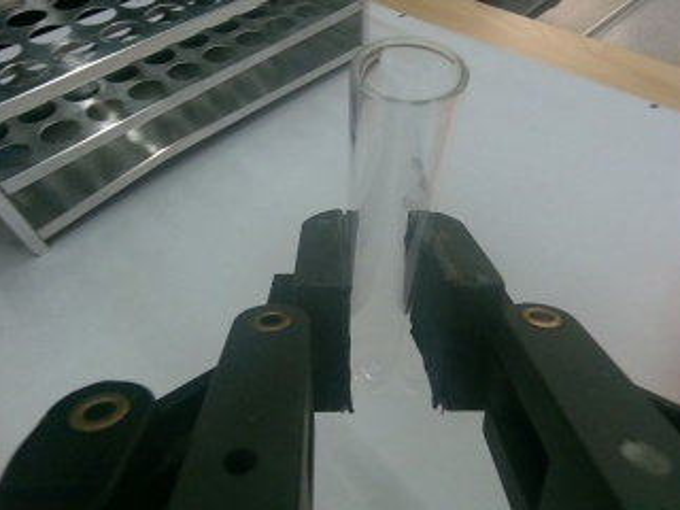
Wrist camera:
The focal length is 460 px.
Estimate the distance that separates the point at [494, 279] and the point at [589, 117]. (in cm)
~26 centimetres

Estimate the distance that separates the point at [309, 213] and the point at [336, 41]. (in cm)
~14 centimetres

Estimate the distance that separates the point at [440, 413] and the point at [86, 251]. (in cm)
~18 centimetres

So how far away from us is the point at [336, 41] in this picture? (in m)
~0.31 metres

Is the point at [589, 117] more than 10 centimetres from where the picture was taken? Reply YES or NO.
YES

